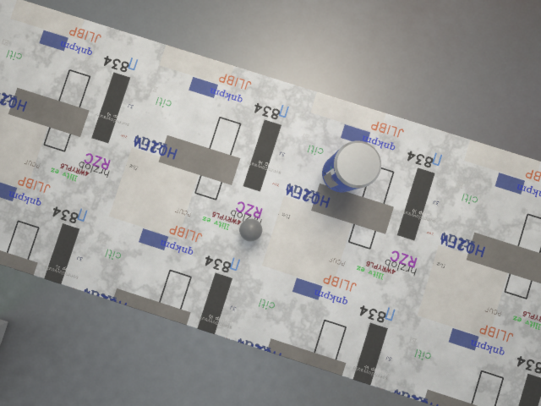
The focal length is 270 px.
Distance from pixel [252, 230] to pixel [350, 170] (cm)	20
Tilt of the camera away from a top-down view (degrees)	2
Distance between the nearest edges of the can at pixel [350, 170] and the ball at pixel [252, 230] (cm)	15
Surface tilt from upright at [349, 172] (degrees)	90
